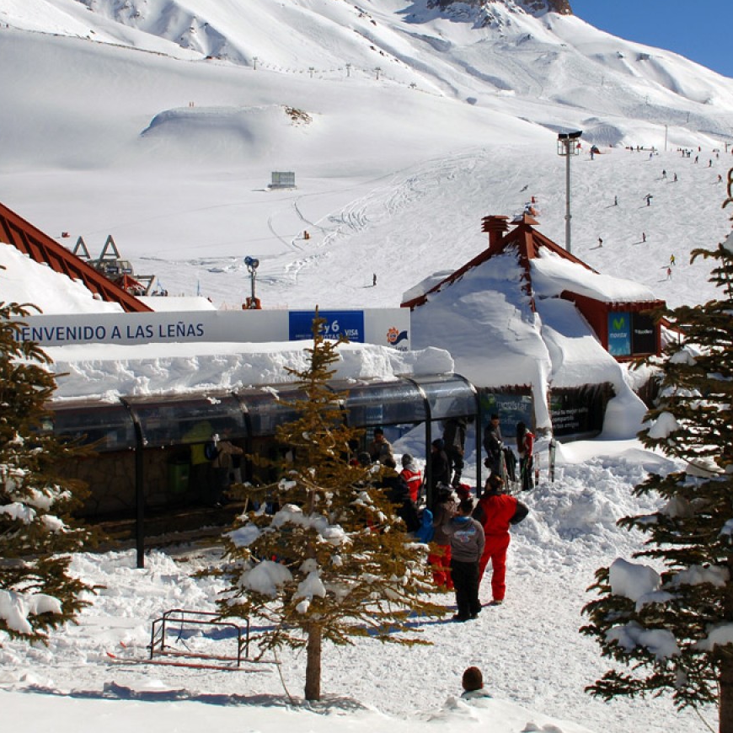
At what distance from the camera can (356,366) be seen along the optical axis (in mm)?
15112

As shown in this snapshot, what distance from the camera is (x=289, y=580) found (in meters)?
7.18

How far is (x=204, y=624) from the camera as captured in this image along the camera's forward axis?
33.2 feet

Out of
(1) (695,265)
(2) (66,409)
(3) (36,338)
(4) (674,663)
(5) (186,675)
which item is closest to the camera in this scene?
(4) (674,663)

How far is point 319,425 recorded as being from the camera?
7.28 metres

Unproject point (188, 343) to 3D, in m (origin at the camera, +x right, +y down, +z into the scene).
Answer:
(-2.93, -0.38, 15.16)

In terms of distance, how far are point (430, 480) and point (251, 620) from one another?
4.18 meters

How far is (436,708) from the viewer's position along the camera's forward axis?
7.94m

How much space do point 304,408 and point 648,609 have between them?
289cm

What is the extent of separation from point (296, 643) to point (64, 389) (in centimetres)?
619

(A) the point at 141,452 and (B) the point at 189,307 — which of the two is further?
(B) the point at 189,307

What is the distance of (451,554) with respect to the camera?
32.9ft

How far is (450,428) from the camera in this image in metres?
16.2

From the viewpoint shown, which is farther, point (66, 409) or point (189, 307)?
point (189, 307)

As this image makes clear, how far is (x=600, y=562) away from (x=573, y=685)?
4222 mm

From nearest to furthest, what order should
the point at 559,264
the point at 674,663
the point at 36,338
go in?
the point at 674,663, the point at 36,338, the point at 559,264

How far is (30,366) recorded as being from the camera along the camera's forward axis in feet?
22.8

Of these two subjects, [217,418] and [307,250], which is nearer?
[217,418]

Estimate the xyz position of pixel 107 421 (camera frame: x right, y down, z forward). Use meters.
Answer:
(-3.30, 0.70, 11.76)

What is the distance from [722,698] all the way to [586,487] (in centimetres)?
820

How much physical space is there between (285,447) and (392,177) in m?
56.2

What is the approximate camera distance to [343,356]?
14.9m

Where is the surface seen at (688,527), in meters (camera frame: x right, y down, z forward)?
(2.26, 1.13, 6.48)
